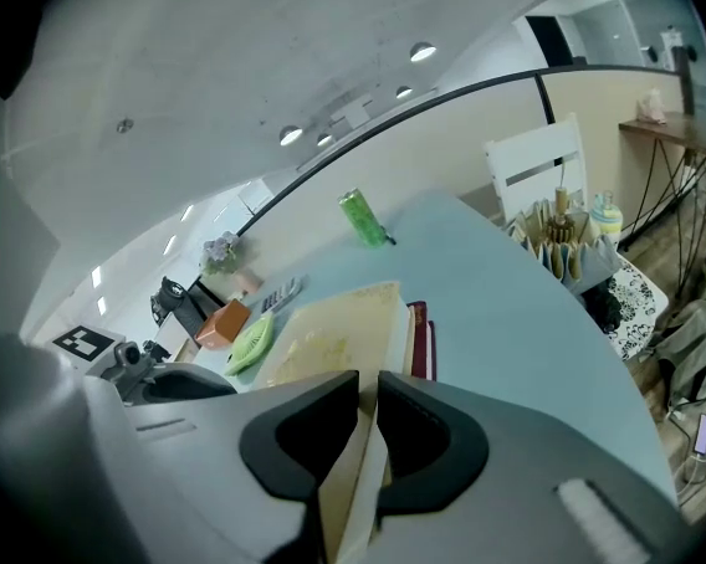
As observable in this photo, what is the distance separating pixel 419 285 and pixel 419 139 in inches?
19.77

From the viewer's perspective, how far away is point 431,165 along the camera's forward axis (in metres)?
0.52

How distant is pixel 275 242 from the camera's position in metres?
0.76

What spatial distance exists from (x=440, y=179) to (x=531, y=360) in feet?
2.01

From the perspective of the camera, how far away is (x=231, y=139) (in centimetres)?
309.4

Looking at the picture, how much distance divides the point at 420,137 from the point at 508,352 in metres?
0.62

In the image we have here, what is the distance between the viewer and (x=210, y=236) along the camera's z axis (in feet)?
15.54

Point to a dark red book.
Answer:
(421,334)

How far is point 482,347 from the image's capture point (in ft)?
0.53

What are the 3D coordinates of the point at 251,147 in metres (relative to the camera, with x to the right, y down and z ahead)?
(-2.471, -3.182, 3.644)

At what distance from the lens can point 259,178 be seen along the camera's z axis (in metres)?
4.06

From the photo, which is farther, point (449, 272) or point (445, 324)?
point (449, 272)

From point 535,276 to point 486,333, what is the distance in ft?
0.34

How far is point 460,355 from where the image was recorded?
0.17m

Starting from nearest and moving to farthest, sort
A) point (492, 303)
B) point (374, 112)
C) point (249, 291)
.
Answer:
point (492, 303), point (249, 291), point (374, 112)

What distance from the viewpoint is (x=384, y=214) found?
0.62m

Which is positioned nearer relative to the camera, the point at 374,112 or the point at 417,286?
the point at 417,286

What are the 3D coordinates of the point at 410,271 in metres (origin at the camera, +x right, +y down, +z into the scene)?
(0.104, -0.019, 0.326)
